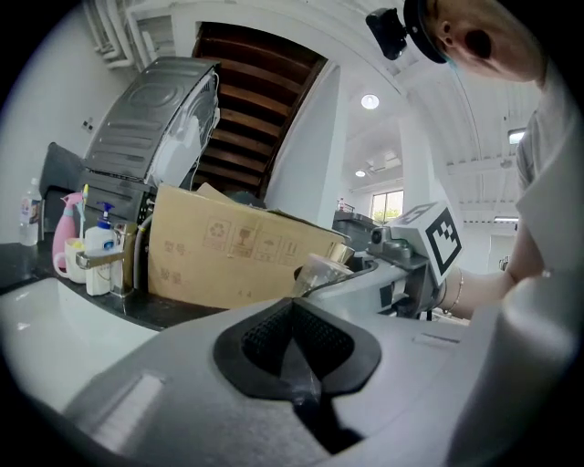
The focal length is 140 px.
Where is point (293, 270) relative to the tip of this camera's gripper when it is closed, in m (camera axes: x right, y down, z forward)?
(-0.006, 0.054, 0.260)

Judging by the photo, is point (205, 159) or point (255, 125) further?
point (205, 159)

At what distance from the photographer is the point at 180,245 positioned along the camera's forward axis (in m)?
0.267

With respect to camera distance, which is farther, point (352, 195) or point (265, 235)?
point (352, 195)

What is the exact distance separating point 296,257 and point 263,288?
0.122 metres

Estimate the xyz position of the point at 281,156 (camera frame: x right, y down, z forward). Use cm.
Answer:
(-16.2, -111.0, 188.0)

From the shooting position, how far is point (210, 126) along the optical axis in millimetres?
836

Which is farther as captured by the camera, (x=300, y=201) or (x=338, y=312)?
(x=300, y=201)

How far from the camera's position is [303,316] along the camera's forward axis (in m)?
0.088

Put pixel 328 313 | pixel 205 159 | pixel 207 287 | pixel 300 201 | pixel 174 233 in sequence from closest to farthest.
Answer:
pixel 328 313 → pixel 174 233 → pixel 207 287 → pixel 300 201 → pixel 205 159

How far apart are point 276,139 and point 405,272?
188.7 cm

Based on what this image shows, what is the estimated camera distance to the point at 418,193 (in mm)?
909

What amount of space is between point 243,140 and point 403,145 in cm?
187.7

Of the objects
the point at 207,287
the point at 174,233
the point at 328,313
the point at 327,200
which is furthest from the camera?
the point at 327,200

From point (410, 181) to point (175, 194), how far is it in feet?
5.139

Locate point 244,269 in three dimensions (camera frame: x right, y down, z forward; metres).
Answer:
(-0.119, 0.094, 0.322)

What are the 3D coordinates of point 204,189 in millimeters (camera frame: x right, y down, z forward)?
(-496, -240, 686)

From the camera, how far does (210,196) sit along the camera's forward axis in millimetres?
690

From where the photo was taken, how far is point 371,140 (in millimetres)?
3957

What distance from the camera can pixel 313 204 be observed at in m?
0.742

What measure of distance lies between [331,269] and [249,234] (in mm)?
232

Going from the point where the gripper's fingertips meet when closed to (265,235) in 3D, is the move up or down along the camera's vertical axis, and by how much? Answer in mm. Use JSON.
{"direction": "up", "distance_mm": 43}

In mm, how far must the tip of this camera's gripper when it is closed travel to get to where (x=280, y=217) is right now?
241

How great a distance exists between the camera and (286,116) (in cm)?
130.0

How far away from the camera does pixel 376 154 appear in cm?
454.6

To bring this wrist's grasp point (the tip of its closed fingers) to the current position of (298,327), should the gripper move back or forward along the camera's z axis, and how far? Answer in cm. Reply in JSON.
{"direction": "back", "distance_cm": 1.8}

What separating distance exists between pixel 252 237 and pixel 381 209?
777.6 centimetres
